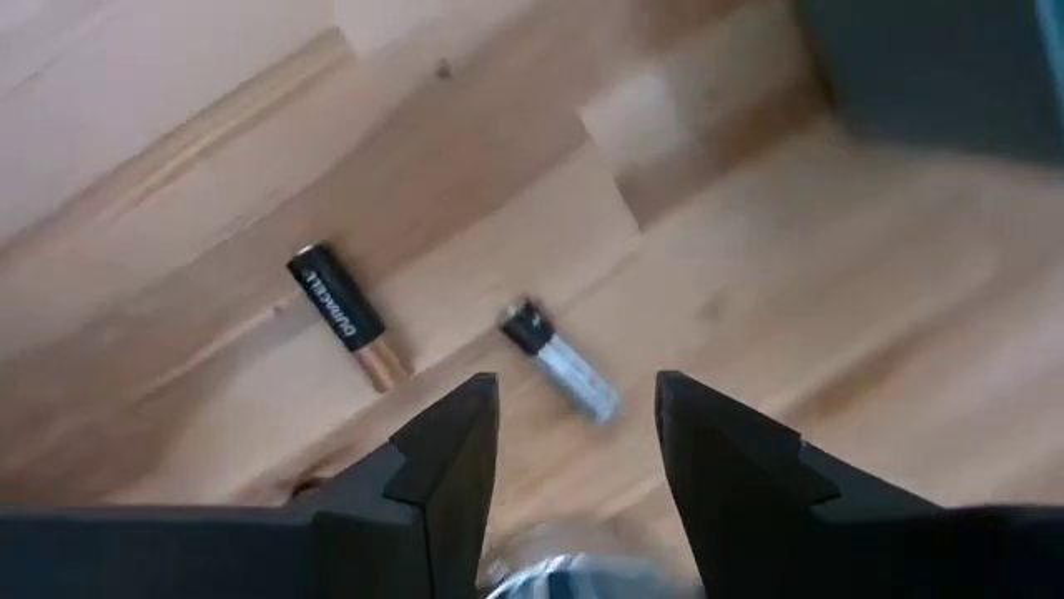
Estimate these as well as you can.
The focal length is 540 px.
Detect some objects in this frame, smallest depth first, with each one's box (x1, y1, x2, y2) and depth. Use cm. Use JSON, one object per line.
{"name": "dark gray box", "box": [798, 0, 1064, 163], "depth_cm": 12.1}
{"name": "black and copper battery", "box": [288, 243, 409, 393], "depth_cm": 16.3}
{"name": "silver and black battery", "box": [499, 300, 620, 424], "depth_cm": 17.9}
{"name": "clear shiny round object", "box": [480, 521, 702, 599], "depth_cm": 19.8}

